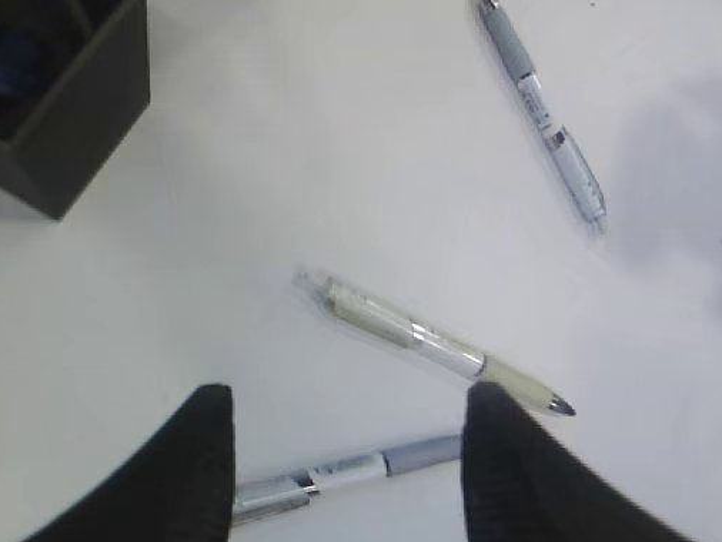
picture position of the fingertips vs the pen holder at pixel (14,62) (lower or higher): lower
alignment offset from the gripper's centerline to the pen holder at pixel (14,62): 136 millimetres left and 40 millimetres up
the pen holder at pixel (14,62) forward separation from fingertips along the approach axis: 196 millimetres
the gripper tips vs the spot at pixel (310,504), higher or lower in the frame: higher
